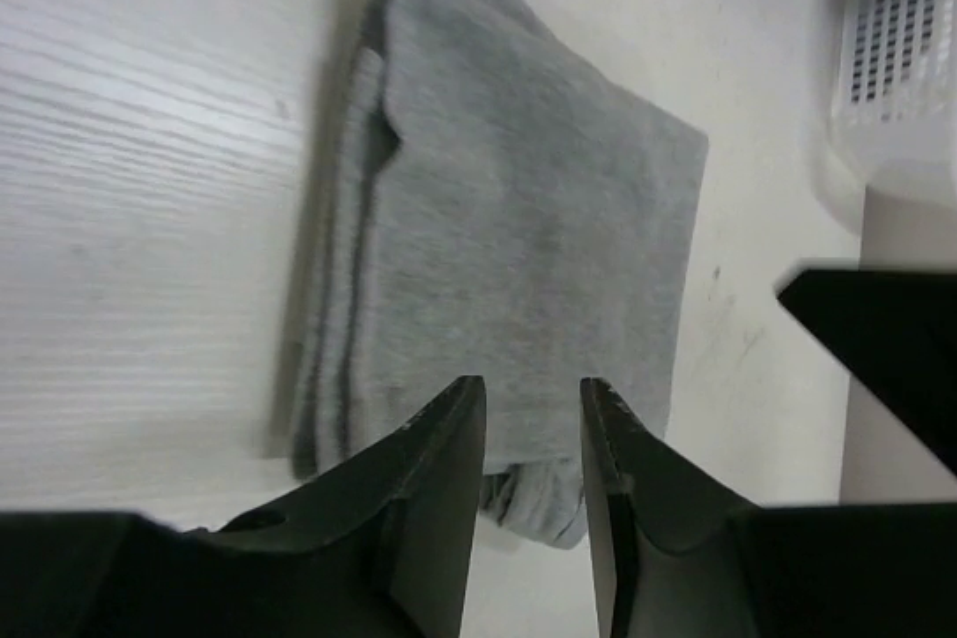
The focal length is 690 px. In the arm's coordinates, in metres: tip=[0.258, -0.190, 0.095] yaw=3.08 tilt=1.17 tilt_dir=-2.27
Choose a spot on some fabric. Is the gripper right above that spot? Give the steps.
Fabric: pixel (506, 228)
Where the gripper would land: (316, 369)
Error right in the image ≈ 0.073 m
Error up in the image ≈ 0.044 m
Image right, in the arm's axes = (cos(yaw), sin(yaw)) = (cos(3.08), sin(3.08)) = (-0.998, 0.062)
Image up, in the arm's axes = (-sin(yaw), cos(yaw)) = (-0.062, -0.998)
Move = error right × image right + error up × image up = 0.073 × (-0.998, 0.062) + 0.044 × (-0.062, -0.998) = (-0.076, -0.039) m
Goal = tip + move = (0.258, -0.190) + (-0.076, -0.039) = (0.182, -0.229) m
Length of the move = √((-0.076)² + (-0.039)²) = 0.085 m
Lined up (within 0.02 m)? 0.085 ≥ 0.02, so no
